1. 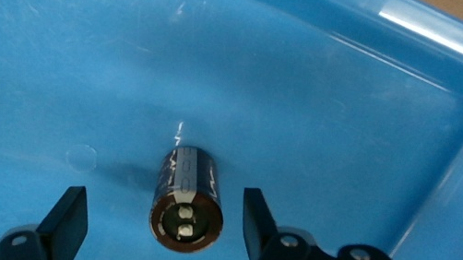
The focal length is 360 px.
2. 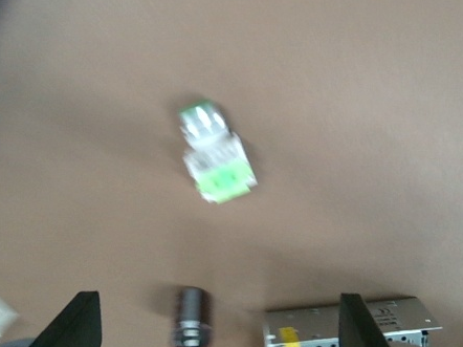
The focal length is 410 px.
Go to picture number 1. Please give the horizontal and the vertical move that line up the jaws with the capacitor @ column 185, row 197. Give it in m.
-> 0.010 m to the right, 0.017 m up.
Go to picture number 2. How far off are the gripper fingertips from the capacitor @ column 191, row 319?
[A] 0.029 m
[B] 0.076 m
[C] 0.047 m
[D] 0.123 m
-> D
